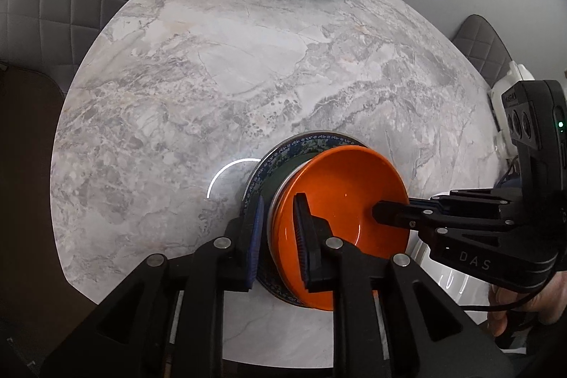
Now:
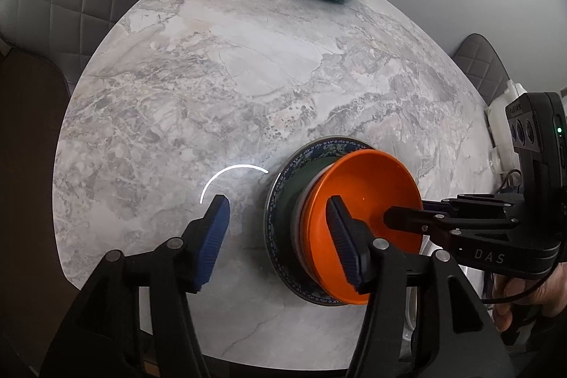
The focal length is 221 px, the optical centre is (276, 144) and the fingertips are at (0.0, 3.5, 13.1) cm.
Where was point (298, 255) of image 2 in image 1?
[271, 255]
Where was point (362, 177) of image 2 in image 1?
[342, 173]
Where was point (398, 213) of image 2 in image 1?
[387, 207]
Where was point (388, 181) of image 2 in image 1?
[371, 176]
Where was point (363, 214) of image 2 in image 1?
[346, 209]
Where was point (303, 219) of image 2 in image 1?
[275, 218]
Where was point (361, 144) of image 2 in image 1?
[344, 138]
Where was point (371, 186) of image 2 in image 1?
[354, 181]
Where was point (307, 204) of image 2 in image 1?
[279, 203]
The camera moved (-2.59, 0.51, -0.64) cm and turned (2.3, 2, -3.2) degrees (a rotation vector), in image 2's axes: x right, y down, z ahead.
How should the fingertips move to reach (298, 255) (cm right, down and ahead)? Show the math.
In image 1: (271, 255)
Lens distortion: too large to triangulate
Depth: about 13.4 cm
Right of the camera: about 1.4 cm
Down from the camera: about 7.5 cm
From the fingertips = (right, down, depth) - fingertips = (1.4, 7.5, 13.4) - (0.0, 3.5, 13.1) = (1.4, 4.0, 0.3) cm
Between the fingers? no
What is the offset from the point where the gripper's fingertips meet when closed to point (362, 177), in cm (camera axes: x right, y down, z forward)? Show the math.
In image 1: (342, 173)
Lens distortion: too large to triangulate
Depth: about 17.5 cm
Right of the camera: about 7.2 cm
Down from the camera: about 2.8 cm
From the fingertips = (right, down, depth) - fingertips = (7.2, 2.8, 17.5) - (0.0, 3.5, 13.1) = (7.2, -0.7, 4.4) cm
Between the fingers? no
